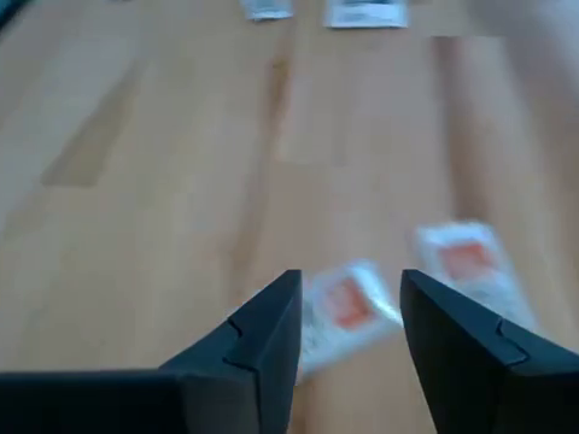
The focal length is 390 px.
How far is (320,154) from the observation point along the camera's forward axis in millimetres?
207

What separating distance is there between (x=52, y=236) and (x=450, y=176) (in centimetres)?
19.7

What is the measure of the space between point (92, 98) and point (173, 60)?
0.187 feet

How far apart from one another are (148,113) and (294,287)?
7.41 inches

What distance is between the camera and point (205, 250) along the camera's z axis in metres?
0.183

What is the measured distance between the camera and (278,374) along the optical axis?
0.239ft

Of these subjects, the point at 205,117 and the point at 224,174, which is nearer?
the point at 224,174

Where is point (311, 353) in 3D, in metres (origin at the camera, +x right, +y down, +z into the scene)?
(0.009, 0.053, 0.151)

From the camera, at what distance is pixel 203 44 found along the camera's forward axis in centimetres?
27.7

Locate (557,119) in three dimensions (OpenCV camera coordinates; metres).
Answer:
(0.146, -0.053, 0.201)

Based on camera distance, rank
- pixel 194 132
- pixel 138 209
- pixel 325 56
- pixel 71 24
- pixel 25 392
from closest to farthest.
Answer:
pixel 25 392, pixel 138 209, pixel 194 132, pixel 325 56, pixel 71 24

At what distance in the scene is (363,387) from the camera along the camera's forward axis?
0.466 feet

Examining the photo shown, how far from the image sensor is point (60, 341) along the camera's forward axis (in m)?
0.167

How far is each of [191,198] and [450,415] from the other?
0.517 feet

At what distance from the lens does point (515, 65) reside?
0.752 feet

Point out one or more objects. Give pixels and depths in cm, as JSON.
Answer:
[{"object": "packet", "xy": [341, 306], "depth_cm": 16.0}]

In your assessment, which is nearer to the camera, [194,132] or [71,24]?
[194,132]

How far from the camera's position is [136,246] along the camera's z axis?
18.9 cm
